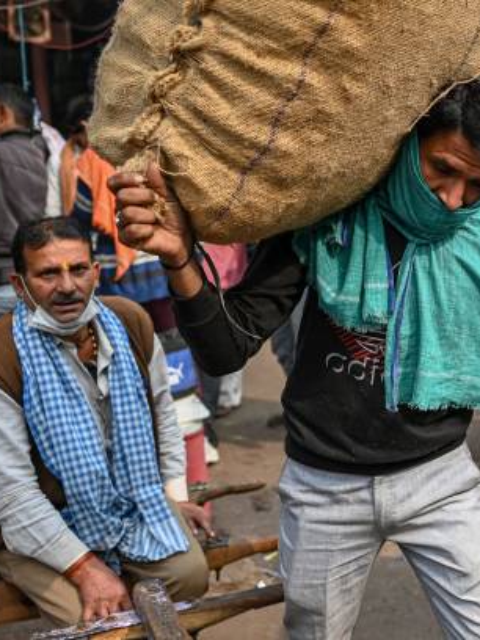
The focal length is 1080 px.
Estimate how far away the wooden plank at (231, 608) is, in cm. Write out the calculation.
Edges: (181, 621), (281, 586)
True size ≈ 25.6 cm
Size in pixels = √((281 - 181)² + (621 - 586)²) = 106 px
Depth = focal length × true size / size in pixels = 1080 × 25.6 / 106 = 260.8 cm
